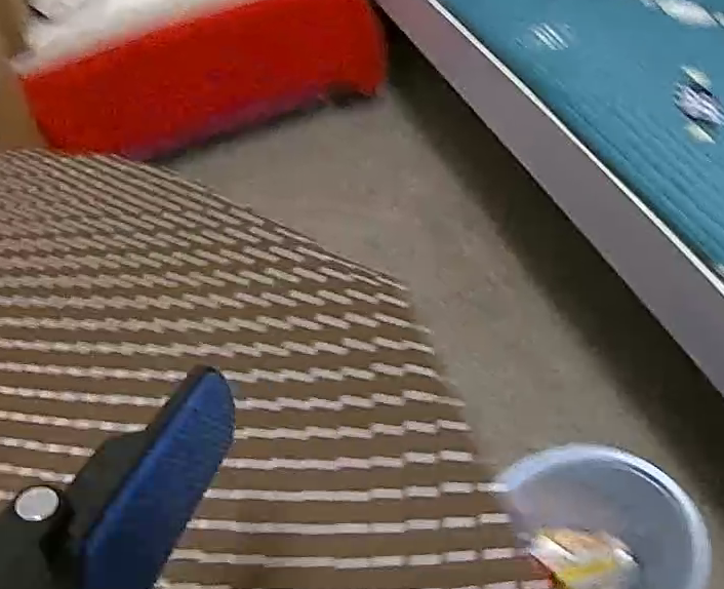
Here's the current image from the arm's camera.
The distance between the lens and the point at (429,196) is 1277 millimeters.
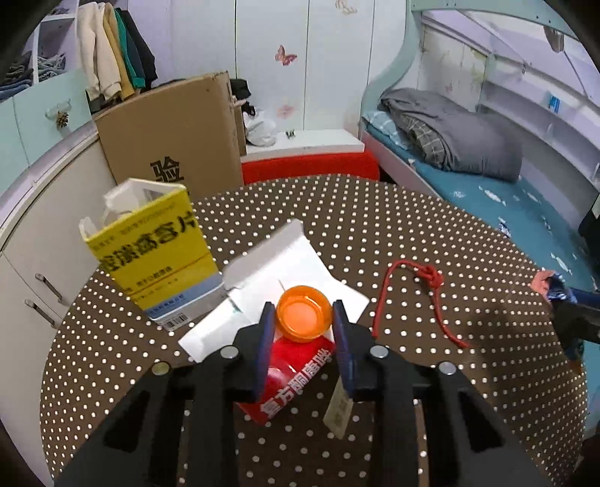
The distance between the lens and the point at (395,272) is 174 millimeters.
